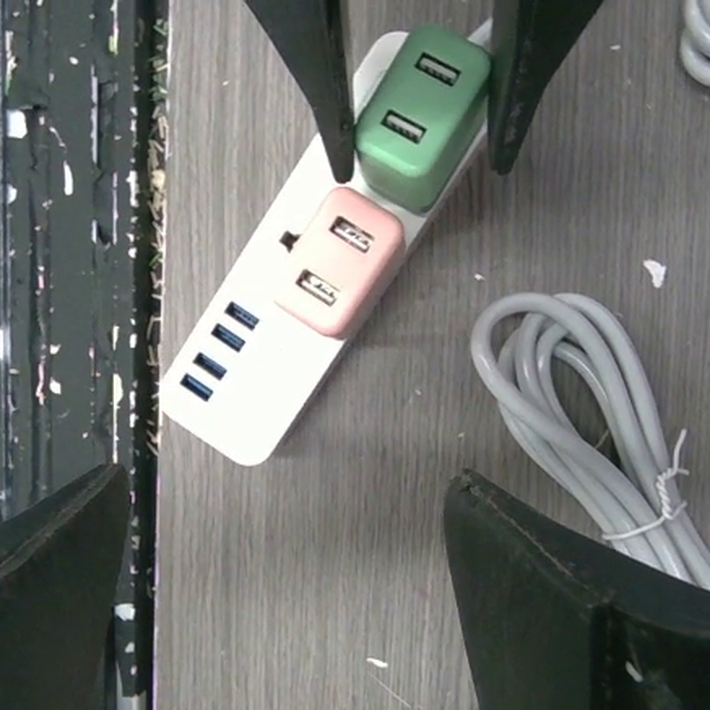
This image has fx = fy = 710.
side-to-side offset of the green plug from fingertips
Looks like 38 millimeters to the right.
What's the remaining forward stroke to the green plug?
About 101 millimeters, forward only.
